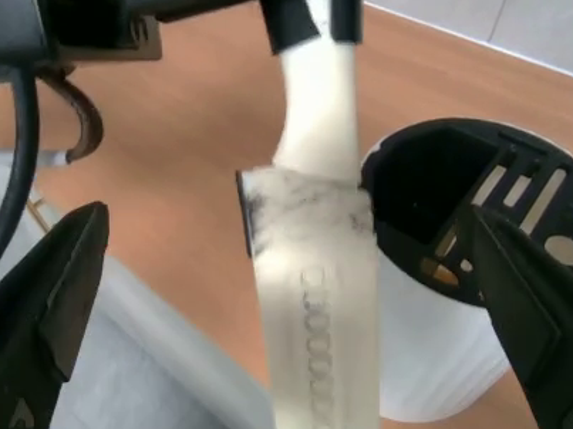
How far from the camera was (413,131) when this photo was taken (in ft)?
0.98

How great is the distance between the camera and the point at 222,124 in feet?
2.04

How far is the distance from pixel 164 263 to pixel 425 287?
32.1 centimetres

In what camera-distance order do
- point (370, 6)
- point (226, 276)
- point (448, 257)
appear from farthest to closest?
point (370, 6), point (226, 276), point (448, 257)

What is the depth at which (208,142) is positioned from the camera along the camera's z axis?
0.60m

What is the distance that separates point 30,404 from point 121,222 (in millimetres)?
471

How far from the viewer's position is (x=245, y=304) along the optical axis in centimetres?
45.2

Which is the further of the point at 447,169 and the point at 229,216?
the point at 229,216

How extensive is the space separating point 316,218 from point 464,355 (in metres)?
0.17

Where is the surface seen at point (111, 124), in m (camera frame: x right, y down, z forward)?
(-0.245, -0.127, 0.631)

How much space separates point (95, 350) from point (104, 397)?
5.44 inches

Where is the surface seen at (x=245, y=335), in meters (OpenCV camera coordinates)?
(-0.039, 0.115, 0.432)

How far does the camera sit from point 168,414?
1.16 m

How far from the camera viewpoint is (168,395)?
1.19m

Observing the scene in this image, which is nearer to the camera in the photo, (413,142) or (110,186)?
(413,142)

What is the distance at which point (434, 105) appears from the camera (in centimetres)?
62.9

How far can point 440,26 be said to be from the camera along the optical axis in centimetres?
74.9
